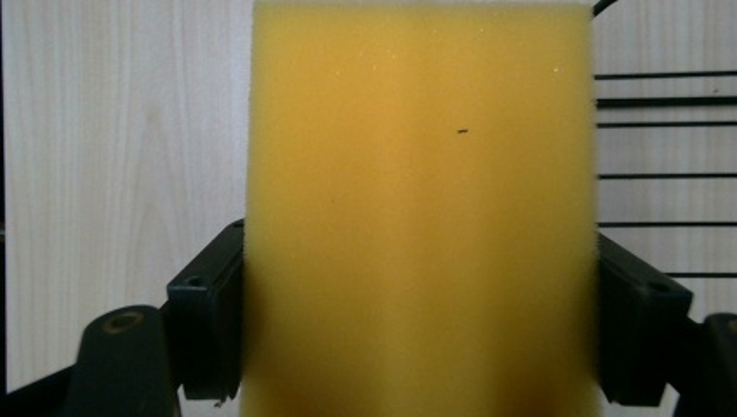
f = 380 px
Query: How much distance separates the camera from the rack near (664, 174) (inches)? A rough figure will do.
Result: ~7 inches
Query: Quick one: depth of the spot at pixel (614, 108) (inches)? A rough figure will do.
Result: ~7 inches
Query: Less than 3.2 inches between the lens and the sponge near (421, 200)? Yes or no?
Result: Yes
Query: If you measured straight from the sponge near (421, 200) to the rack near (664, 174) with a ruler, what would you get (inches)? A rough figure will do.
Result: ~6 inches
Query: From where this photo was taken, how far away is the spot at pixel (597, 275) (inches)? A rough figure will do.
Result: ~3 inches
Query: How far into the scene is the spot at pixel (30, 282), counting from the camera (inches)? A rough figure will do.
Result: ~7 inches
